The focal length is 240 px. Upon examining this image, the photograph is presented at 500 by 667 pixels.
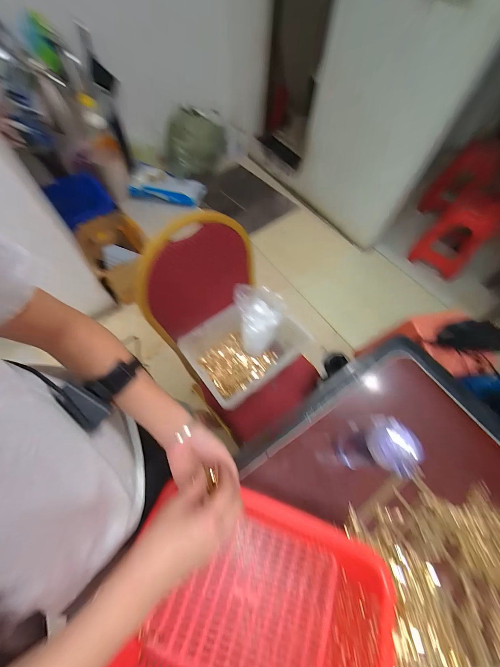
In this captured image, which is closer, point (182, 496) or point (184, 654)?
point (182, 496)

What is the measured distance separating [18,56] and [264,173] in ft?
5.50

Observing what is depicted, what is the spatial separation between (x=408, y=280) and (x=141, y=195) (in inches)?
87.21

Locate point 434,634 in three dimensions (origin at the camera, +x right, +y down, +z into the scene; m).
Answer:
(0.316, 0.514, 0.417)

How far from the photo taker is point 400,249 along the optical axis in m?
1.95

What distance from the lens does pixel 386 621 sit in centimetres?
35.6

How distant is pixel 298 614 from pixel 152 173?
258.1 centimetres

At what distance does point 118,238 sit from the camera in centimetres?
157.6

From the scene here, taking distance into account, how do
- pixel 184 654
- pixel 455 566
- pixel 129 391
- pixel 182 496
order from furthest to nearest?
1. pixel 455 566
2. pixel 184 654
3. pixel 129 391
4. pixel 182 496

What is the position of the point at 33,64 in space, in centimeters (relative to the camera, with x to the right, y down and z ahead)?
(-95.7, -119.1, 108.2)

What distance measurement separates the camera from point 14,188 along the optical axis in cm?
95.5

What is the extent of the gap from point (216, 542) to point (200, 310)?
0.60 meters

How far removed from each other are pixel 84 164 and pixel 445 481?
271.3cm

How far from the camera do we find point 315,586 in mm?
448

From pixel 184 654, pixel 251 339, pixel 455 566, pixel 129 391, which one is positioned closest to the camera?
pixel 129 391

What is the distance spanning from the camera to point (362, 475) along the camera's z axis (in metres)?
0.55

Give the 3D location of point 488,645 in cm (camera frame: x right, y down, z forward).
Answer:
(41.3, 54.0, 42.3)

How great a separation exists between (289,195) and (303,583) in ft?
8.23

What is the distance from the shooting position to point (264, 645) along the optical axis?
41.4cm

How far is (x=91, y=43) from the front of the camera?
5.087 ft

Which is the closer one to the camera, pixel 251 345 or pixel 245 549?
pixel 245 549

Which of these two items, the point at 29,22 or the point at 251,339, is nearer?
the point at 251,339

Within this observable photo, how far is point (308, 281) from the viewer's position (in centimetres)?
212.7
